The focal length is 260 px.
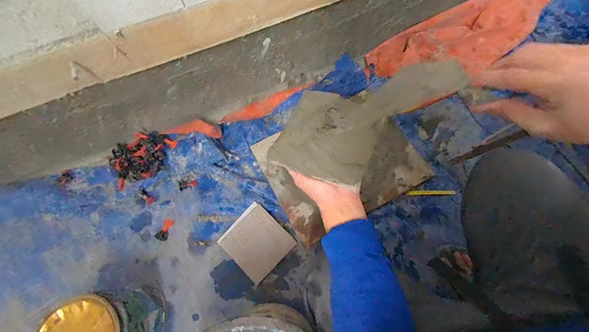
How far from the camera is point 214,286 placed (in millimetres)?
685

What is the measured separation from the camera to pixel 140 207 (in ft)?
2.458

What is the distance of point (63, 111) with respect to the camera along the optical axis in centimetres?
60.9

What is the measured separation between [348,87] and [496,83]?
600mm

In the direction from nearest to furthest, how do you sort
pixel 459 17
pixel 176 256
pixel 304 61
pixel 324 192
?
pixel 324 192 → pixel 176 256 → pixel 304 61 → pixel 459 17

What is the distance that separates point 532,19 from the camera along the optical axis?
0.891 meters

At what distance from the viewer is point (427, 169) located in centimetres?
76.6

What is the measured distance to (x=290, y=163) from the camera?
40.0 centimetres

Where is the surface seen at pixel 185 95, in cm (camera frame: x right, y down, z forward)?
(-29.7, -19.1, 71.4)

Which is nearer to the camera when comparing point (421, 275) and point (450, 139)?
point (421, 275)

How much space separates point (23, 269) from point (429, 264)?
3.511 feet

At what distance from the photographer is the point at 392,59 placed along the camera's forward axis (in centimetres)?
84.3

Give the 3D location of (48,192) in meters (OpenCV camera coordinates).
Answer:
(-0.725, 0.078, 0.771)

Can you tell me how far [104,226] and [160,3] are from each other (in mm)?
614

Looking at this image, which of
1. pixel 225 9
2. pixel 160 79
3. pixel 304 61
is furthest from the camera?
pixel 304 61

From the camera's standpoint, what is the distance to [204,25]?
0.538 meters

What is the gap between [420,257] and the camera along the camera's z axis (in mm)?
687

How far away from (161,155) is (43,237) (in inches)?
15.22

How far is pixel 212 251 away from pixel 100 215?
0.346 meters

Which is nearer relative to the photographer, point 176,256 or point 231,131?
point 176,256

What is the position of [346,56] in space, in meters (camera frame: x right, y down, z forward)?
(0.164, -0.345, 0.826)

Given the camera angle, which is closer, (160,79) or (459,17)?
(160,79)

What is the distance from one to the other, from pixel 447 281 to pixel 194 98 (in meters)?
0.825
